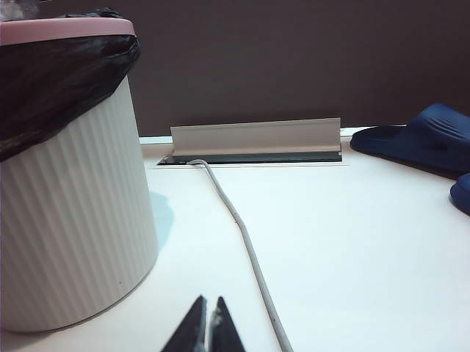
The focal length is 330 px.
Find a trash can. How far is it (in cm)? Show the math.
Pixel: (74, 219)
Edges: (74, 17), (80, 321)
Apparent span = sqrt((80 - 74)^2 + (321 - 17)^2) = 304 px
Actual span: about 27.1 cm
Depth = focal length * actual span / apparent span = 330 * 27.1 / 304 = 29.4 cm
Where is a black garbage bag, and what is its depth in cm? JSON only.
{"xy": [51, 81], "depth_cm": 24.1}
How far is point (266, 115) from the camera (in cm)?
71.4
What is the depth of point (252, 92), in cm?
70.0
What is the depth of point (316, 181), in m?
0.555
